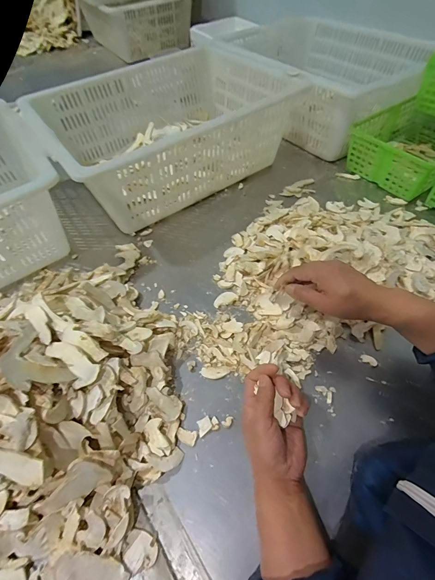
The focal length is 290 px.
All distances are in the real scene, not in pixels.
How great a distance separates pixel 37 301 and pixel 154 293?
0.640 feet

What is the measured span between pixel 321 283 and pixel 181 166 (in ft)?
1.236

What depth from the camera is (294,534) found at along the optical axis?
0.307 meters

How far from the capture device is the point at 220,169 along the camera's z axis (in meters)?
0.695

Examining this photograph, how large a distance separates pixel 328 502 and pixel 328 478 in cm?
2.5

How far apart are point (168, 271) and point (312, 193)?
40.1 cm

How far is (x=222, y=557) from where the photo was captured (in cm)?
33.8

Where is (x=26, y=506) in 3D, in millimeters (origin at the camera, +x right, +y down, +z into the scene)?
(-225, 254, 343)

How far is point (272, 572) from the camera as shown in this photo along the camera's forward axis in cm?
29.4

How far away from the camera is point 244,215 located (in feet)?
2.216

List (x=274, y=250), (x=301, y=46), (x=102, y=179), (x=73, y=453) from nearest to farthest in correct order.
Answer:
(x=73, y=453)
(x=102, y=179)
(x=274, y=250)
(x=301, y=46)

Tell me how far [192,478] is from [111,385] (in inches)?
6.33

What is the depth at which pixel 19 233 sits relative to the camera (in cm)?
51.7

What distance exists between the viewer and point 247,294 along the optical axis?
537mm

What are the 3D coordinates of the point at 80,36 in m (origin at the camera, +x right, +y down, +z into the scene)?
(-0.757, -1.403, 1.614)

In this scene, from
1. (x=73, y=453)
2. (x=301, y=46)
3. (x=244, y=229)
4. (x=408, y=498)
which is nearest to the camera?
(x=408, y=498)

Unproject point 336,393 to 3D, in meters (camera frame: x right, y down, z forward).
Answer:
(0.175, 0.152, 0.429)

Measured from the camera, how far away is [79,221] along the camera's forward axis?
69.1cm

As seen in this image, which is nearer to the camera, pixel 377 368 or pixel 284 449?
pixel 284 449

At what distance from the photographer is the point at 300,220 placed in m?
0.592

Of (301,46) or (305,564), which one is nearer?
(305,564)

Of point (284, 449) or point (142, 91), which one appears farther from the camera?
point (142, 91)

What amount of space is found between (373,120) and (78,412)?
87.6 cm
